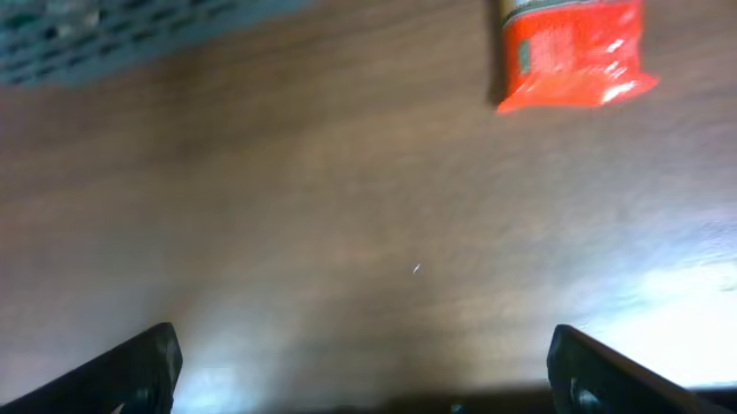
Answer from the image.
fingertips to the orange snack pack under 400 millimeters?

Yep

